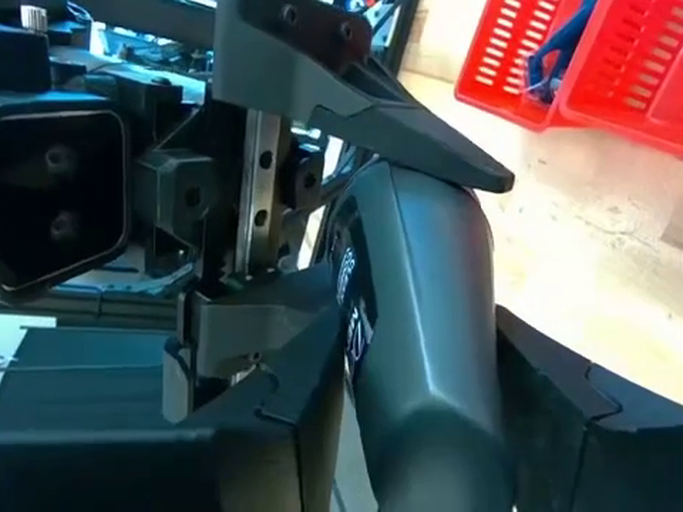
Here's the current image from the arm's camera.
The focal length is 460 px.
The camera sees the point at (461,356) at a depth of 7.0 cm.
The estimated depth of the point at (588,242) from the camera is 28.8 cm.
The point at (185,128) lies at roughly 13.7 cm from the camera.
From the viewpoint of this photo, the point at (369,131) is 11.0 cm away.
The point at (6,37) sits 10.8 cm from the camera.
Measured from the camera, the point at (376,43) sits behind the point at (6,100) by 47.4 cm.
